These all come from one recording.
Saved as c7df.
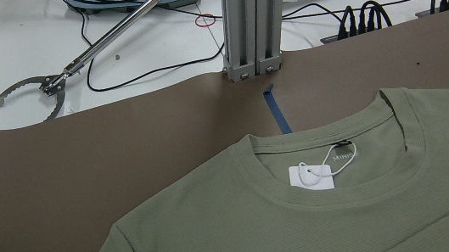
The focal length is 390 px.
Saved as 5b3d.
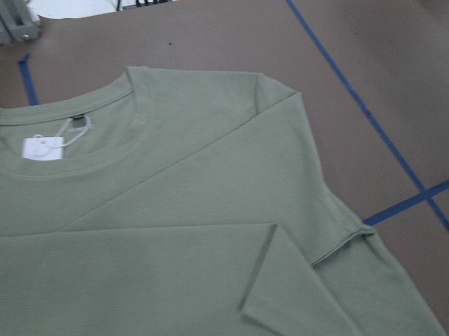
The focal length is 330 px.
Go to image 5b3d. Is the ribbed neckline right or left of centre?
left

